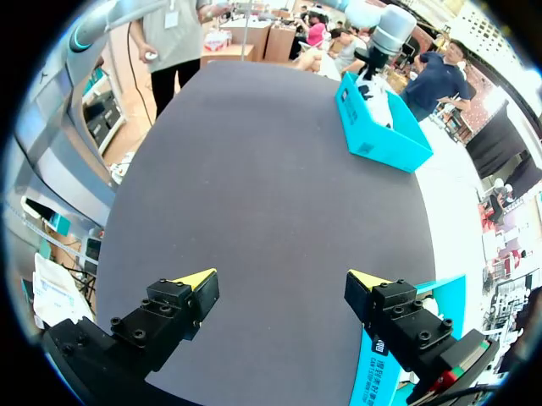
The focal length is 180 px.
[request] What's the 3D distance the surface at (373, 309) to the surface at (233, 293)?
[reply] Around 294 millimeters.
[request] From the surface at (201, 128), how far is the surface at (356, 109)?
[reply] ~479 millimeters
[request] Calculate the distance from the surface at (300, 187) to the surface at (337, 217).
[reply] Roughly 115 millimeters in a straight line.
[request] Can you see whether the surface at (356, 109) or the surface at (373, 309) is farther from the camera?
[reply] The surface at (356, 109), I'd say.
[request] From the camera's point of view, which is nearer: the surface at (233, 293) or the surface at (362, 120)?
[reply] It looks like the surface at (233, 293) is nearer.
